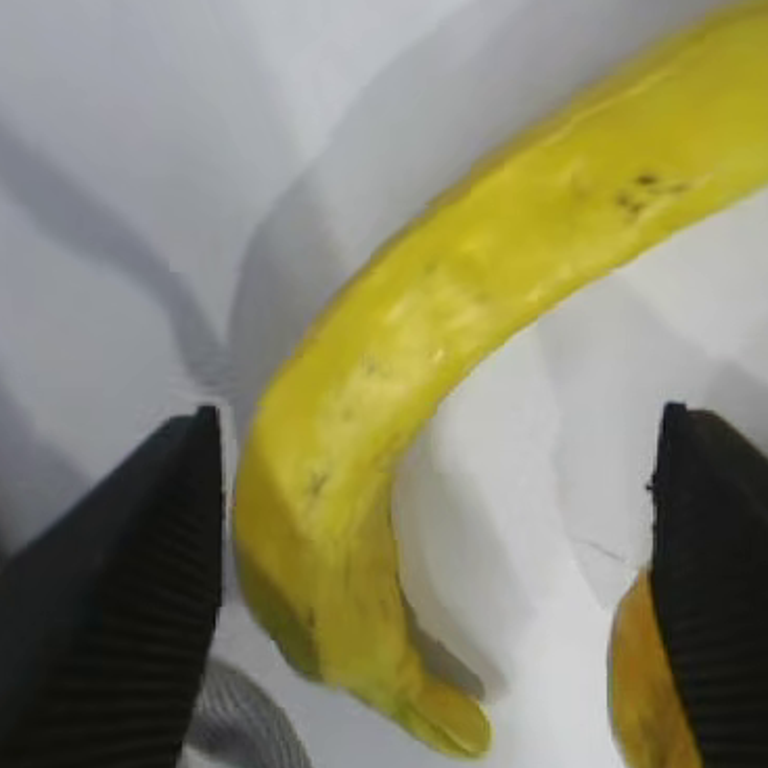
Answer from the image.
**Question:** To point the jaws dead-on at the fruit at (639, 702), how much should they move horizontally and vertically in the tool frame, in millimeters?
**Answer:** 39 to the right, 79 down

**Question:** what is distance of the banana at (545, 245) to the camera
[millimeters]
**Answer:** 188

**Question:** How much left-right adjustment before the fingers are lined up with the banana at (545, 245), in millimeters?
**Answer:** 22 to the right

